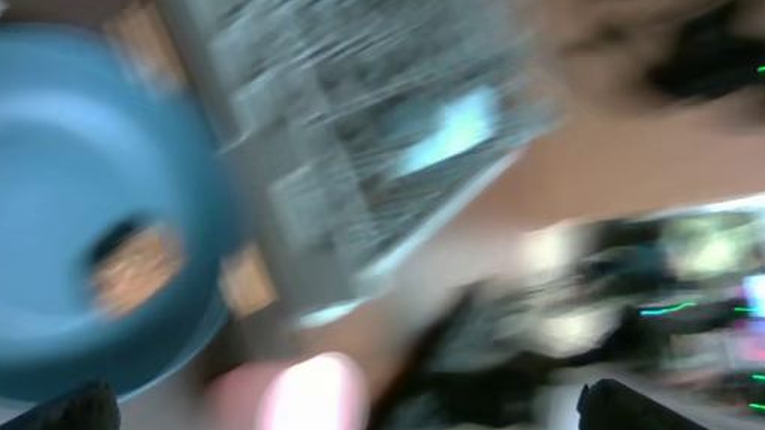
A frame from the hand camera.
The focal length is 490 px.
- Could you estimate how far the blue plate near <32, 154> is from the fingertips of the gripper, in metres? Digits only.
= 0.281
